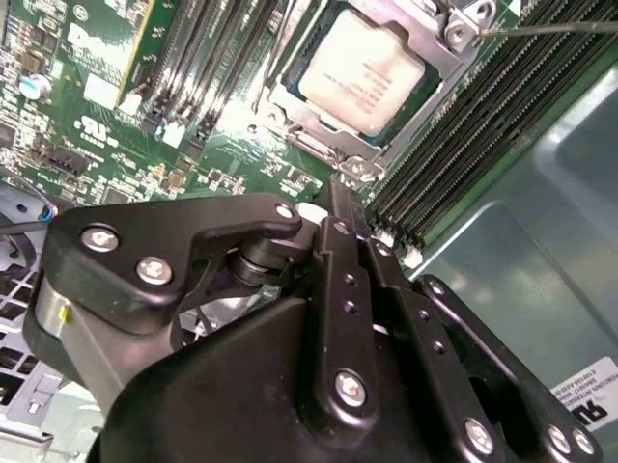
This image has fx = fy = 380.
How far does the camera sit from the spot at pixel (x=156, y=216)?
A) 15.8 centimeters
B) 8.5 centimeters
B
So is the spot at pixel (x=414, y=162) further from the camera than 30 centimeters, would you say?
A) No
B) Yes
A
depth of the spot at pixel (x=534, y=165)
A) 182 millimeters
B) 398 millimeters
A
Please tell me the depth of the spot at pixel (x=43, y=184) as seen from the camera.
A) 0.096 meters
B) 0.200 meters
B
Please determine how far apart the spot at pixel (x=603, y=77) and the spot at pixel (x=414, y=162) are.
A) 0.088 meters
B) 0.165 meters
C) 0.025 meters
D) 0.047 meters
A
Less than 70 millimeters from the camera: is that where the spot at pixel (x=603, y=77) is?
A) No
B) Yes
A
